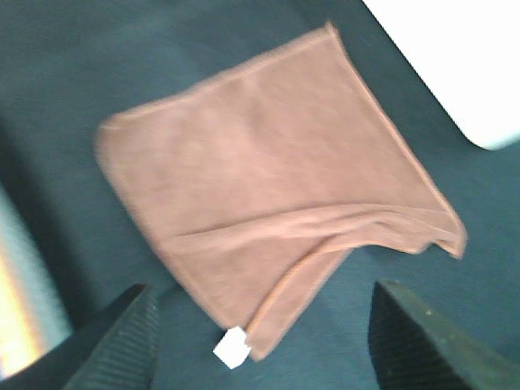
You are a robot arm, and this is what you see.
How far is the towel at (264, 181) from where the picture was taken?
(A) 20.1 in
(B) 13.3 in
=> A
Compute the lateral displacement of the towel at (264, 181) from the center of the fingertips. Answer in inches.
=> Right by 0.3 in.
